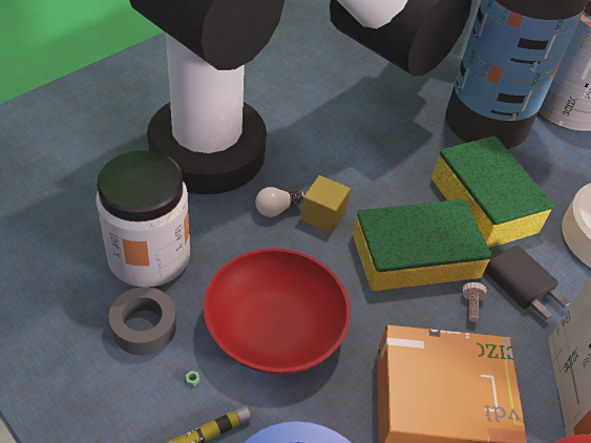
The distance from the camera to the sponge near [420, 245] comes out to 0.613 metres.
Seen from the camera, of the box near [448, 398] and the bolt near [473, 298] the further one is the bolt.
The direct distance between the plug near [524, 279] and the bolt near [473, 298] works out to 0.048 metres.
